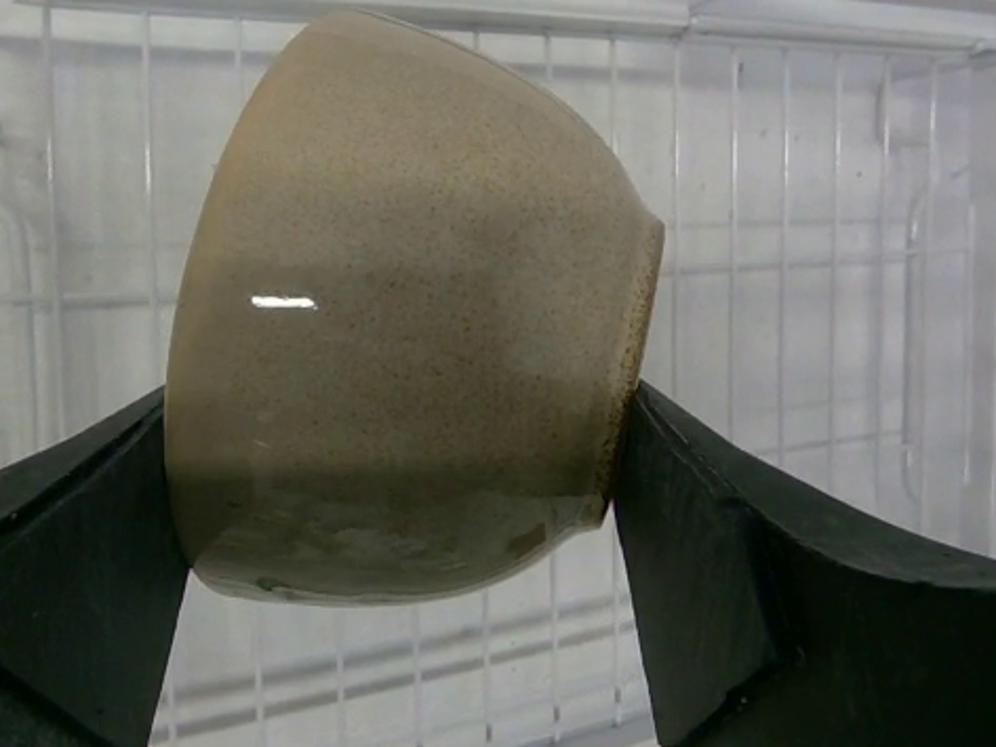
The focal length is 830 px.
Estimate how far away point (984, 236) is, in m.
0.364
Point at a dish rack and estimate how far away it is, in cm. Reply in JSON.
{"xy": [815, 160], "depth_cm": 38.8}
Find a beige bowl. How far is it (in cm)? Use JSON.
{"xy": [417, 283], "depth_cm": 11.8}
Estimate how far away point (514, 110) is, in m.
0.131
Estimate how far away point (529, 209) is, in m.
0.122
